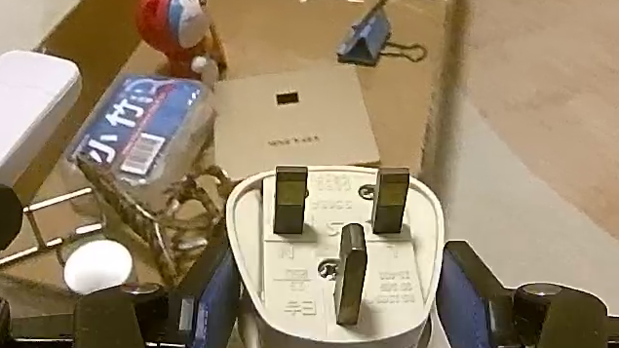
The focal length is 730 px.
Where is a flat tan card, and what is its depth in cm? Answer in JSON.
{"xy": [293, 113], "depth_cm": 40.6}
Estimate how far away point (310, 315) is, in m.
0.123
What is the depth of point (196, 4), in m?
0.418
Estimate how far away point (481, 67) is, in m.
0.450
